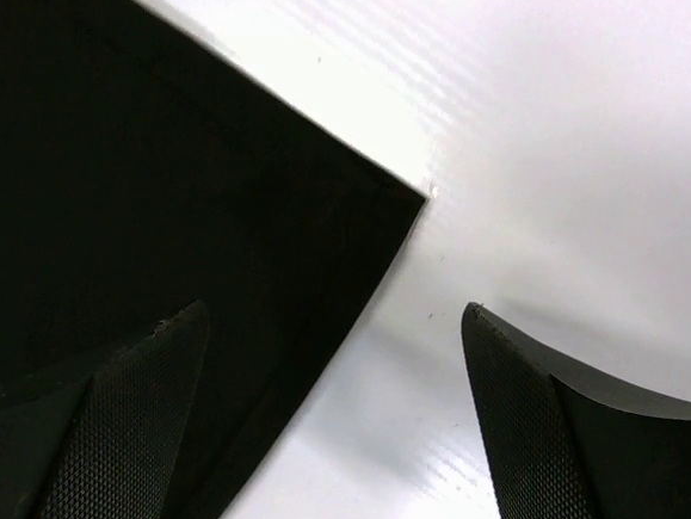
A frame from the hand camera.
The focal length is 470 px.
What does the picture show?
A corner of a flat black item, apparently cloth, lies on a white surface with dark gripper fingers at the bottom of the view.
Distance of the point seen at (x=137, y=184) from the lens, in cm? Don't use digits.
Twenty centimetres.
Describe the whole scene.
A flat, black, fabric-like item covers much of the left side, with one corner pointing right. It lies on a glossy white surface with small dark specks and soft reflections. Two dark, textured gripper fingers reach in from the bottom left and bottom right.
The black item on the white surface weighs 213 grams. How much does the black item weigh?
213 grams
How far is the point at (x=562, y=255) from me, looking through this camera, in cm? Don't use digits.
Sixteen centimetres.
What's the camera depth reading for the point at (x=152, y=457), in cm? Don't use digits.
Eleven centimetres.
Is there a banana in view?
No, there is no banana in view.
